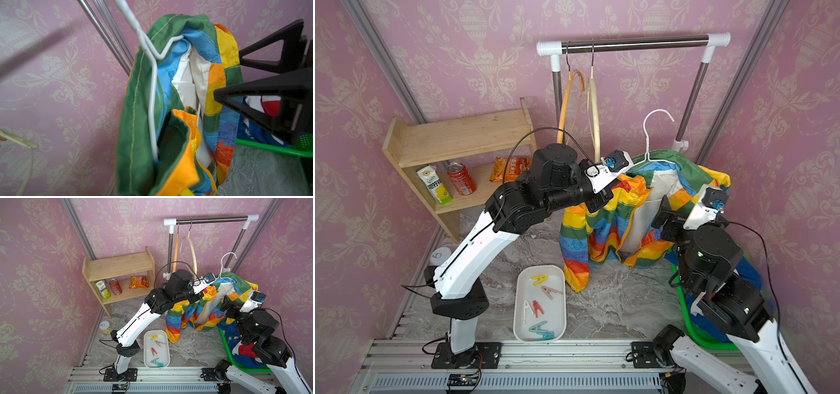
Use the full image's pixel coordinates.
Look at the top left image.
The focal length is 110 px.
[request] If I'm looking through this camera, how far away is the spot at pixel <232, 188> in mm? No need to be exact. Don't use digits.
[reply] four hundred two millimetres
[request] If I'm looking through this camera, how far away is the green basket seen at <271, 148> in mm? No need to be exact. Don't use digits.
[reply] three hundred fifty-eight millimetres
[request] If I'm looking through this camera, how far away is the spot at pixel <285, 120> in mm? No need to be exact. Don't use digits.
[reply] one hundred millimetres
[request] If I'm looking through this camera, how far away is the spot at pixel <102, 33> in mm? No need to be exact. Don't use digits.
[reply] two hundred ninety-nine millimetres
